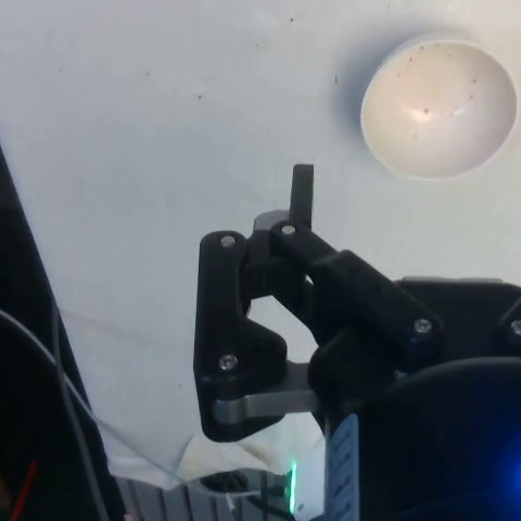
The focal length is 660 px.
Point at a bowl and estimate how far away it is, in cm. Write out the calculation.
Pixel: (437, 105)
Edge pixels: (361, 108), (517, 108)
Span in pixels = 517 - 361 = 156 px
Real span ≈ 12.1 cm
Distance = focal length · real span / span in pixels = 660 · 12.1 / 156 = 51.2 cm
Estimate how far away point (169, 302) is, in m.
0.734
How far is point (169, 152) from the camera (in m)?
0.594
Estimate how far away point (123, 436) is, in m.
0.926
